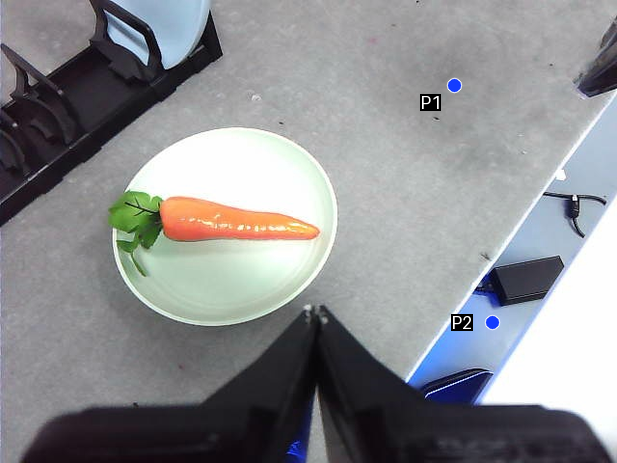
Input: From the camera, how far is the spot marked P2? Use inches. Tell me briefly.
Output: The spot marked P2 sits about 45.4 inches away.
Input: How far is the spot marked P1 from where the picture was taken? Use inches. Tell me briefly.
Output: The spot marked P1 sits about 19.2 inches away.
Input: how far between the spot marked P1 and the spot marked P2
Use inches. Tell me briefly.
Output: Just about 32.8 inches.
